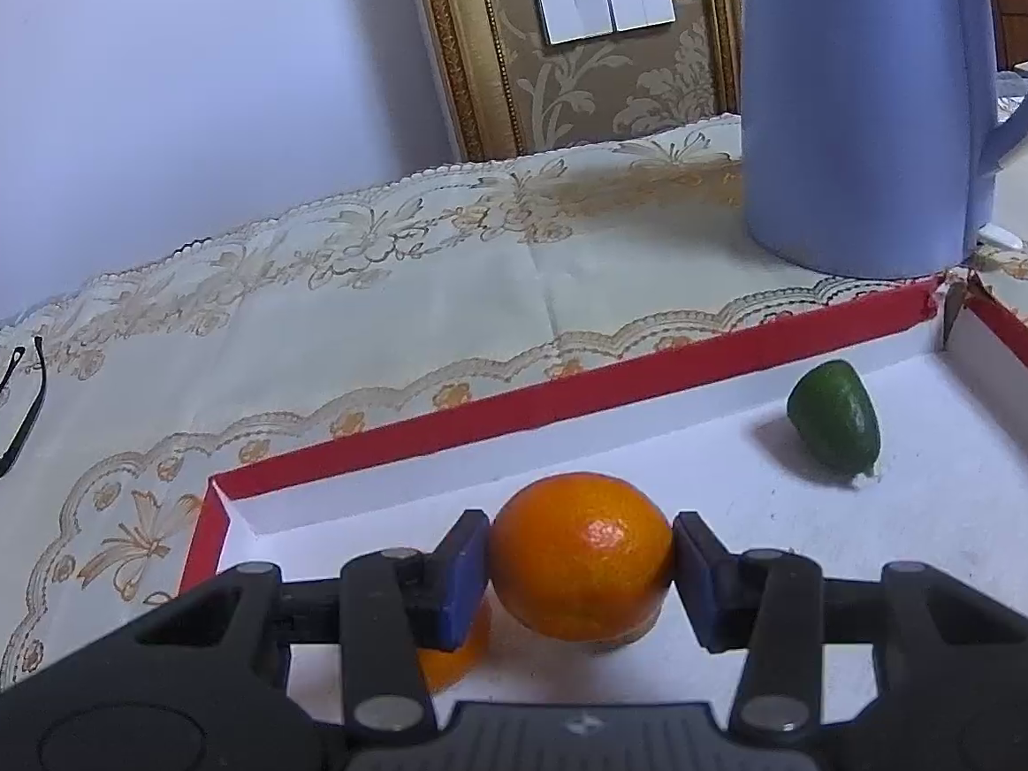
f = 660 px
Teleop here, how wide is the orange at (580, 548) so I can set the jaws, in mm? Just the number.

39

Which object has the greater depth, the tall blue electric kettle or the small green oval fruit?

tall blue electric kettle

The small green oval fruit at (830, 408) from the orange at (580, 548), distance, in mm? Just the number.

123

